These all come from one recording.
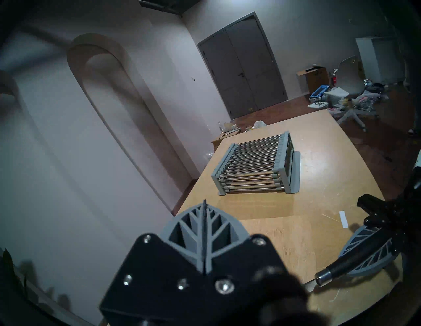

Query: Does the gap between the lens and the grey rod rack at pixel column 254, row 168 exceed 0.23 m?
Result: Yes
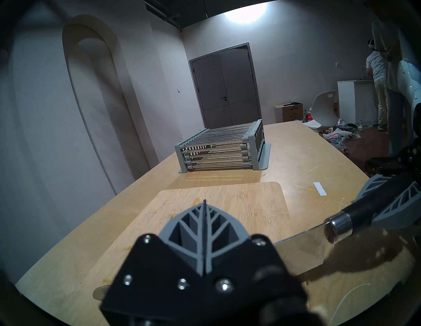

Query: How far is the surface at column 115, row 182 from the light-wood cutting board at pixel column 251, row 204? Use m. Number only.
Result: 1.783
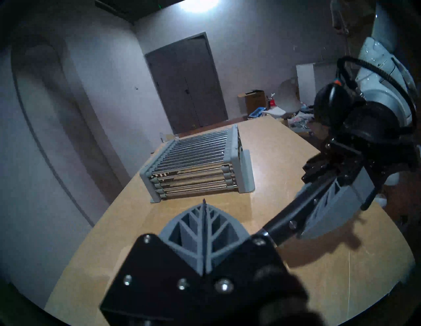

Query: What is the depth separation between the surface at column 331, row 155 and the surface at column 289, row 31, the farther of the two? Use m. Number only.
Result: 3.005
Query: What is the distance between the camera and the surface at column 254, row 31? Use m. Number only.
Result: 3.253
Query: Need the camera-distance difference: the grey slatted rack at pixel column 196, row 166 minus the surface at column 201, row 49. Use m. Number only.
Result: -3.145
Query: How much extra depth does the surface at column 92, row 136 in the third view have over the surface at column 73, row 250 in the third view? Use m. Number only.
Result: 0.711
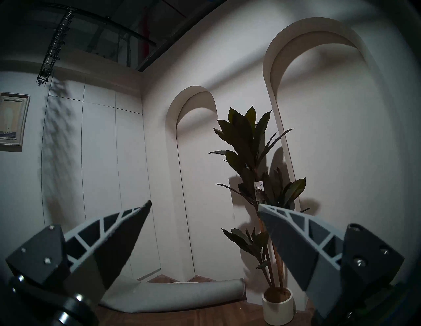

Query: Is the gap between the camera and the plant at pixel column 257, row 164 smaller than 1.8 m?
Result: Yes
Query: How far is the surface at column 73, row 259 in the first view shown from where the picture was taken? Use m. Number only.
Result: 1.011
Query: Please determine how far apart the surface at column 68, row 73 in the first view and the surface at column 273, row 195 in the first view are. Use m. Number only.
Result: 1.729
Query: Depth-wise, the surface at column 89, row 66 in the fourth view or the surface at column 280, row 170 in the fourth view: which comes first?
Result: surface at column 280, row 170 in the fourth view
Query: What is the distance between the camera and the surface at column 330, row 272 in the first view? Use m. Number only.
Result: 0.141
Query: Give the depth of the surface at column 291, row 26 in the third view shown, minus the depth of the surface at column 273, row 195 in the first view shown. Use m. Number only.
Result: 2.665
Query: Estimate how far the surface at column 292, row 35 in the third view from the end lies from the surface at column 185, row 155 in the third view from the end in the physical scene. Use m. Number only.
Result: 4.412
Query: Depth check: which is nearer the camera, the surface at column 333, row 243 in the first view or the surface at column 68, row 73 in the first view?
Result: surface at column 333, row 243 in the first view
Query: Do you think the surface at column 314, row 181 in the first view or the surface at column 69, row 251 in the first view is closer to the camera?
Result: surface at column 314, row 181 in the first view
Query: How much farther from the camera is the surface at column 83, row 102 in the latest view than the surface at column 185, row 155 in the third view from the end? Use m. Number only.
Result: 1.235
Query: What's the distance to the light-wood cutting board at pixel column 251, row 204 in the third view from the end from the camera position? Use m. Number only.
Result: 0.245
